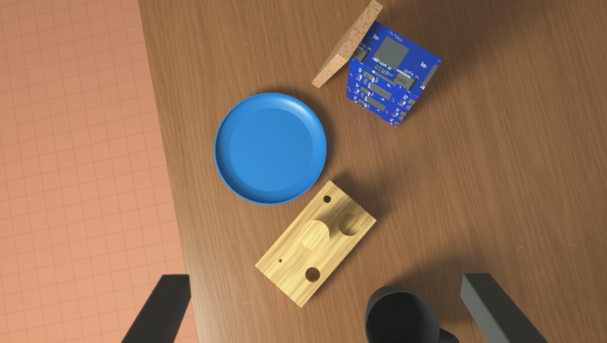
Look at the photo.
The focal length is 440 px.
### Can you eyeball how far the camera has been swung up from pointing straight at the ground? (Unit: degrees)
7

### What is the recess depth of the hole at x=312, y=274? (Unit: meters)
0.018

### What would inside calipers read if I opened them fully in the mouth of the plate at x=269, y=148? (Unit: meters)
0.138

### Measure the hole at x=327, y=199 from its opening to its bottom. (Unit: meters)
0.013

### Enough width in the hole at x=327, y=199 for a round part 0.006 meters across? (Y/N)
Y

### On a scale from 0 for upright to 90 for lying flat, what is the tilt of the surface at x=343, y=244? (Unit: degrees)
90

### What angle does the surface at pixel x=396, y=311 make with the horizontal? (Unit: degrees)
0

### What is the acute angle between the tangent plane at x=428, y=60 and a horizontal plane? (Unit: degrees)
0

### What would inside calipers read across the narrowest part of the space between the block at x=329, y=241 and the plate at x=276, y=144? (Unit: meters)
0.012

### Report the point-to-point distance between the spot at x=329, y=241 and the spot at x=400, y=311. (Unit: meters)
0.121

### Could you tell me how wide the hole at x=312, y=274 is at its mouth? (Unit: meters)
0.018

